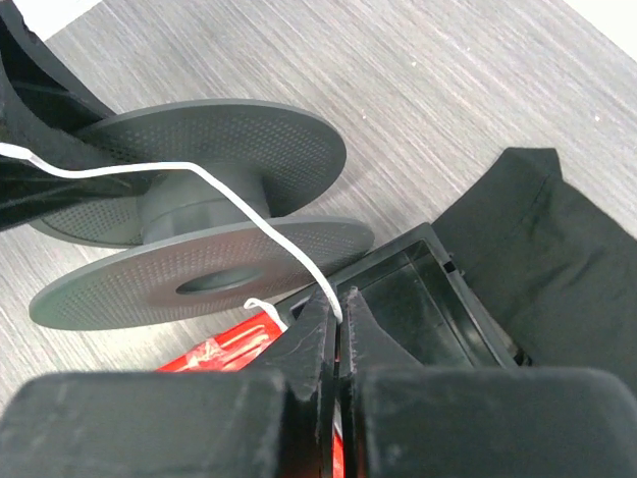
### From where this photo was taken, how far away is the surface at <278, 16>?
44.2 cm

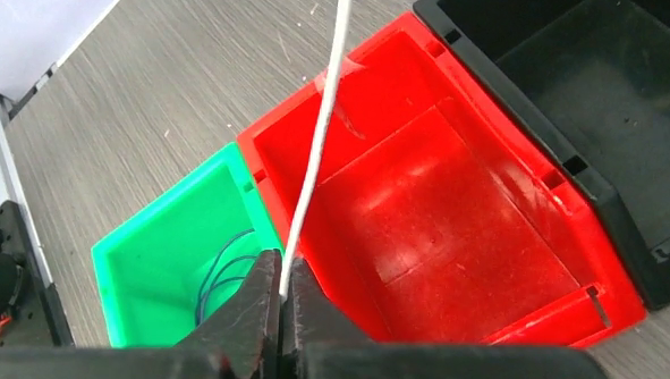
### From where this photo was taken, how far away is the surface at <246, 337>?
8.3 cm

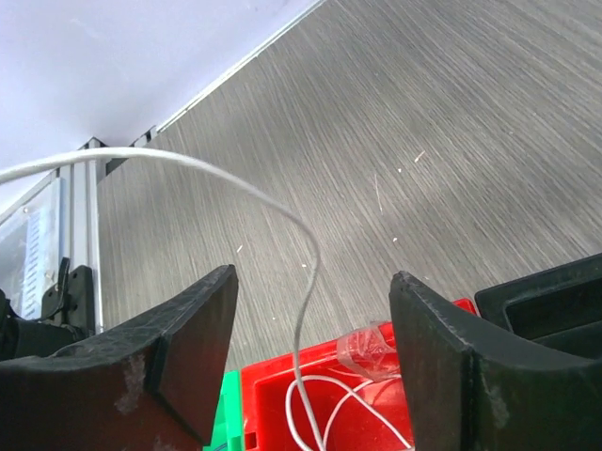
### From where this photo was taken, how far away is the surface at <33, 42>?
47.0 cm

